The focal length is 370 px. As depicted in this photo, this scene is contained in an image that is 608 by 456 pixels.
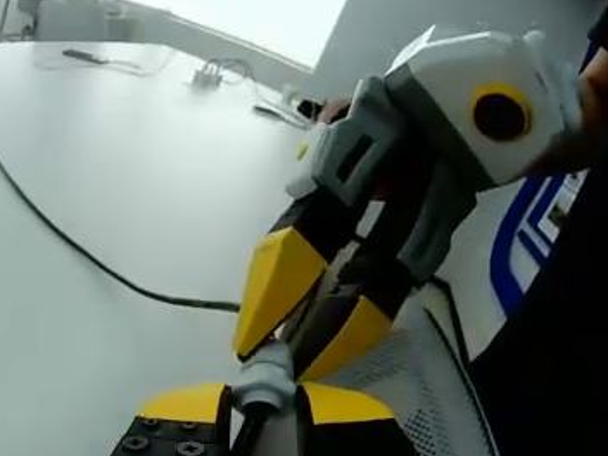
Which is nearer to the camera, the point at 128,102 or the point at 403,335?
the point at 403,335

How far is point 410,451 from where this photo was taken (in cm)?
7.2

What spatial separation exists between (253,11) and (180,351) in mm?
2608

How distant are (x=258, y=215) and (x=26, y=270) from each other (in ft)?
1.254

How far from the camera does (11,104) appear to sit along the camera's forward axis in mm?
521

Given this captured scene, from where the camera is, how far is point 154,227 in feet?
1.460

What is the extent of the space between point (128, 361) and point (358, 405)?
0.251m

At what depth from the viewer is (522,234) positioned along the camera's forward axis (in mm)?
1804

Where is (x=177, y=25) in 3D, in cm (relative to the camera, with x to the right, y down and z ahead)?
(-93.2, -156.1, 236.6)

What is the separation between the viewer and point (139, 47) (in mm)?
1515

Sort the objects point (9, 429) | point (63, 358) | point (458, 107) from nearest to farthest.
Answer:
point (458, 107) < point (9, 429) < point (63, 358)

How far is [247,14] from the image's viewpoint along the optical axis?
230.9cm

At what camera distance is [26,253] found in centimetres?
29.8

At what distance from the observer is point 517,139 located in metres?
0.137

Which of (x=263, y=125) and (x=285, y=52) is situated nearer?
(x=263, y=125)

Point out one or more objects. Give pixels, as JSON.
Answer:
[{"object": "little pale cable gland", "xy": [259, 370]}]

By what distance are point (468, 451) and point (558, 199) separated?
1.892m

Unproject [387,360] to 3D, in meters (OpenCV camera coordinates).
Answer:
(0.064, 0.098, 0.255)
